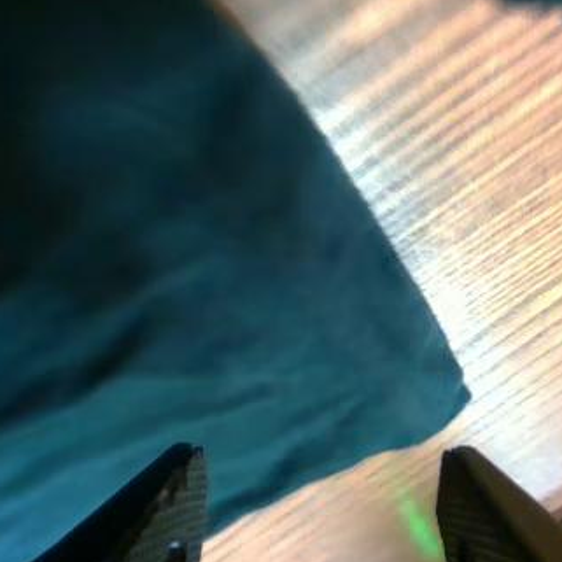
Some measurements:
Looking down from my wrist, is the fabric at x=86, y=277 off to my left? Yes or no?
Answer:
yes
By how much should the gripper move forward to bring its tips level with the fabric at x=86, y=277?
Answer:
Estimated 0.018 m.
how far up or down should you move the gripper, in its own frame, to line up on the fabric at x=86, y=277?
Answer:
You'd move 0.028 m up.
